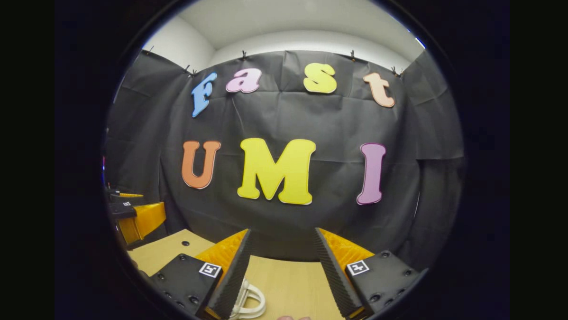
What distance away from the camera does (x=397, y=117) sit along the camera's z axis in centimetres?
64.0

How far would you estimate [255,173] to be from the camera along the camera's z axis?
70.5cm

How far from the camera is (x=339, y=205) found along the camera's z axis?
63.3 cm

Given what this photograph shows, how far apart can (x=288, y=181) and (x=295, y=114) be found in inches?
13.80

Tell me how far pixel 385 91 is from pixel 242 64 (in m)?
0.862

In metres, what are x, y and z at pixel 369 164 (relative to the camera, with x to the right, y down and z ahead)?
(0.387, 0.013, 0.636)

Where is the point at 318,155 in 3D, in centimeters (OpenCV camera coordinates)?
(15.3, -2.5, 67.6)

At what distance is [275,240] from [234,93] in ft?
2.963

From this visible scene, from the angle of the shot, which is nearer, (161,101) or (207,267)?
(207,267)

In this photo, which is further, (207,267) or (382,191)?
(382,191)

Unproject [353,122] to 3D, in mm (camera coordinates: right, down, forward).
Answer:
(329, -210, 671)

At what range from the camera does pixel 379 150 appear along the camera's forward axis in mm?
638

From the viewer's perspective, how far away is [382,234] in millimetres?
595

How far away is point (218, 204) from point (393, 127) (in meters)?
1.000

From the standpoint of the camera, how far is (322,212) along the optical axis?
64.0cm

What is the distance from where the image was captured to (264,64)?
0.762m

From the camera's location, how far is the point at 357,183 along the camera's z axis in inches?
24.92

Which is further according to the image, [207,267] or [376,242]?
[376,242]

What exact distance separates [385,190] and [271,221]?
575mm

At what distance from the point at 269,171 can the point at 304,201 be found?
0.220 metres

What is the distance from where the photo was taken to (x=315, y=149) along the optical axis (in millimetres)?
680
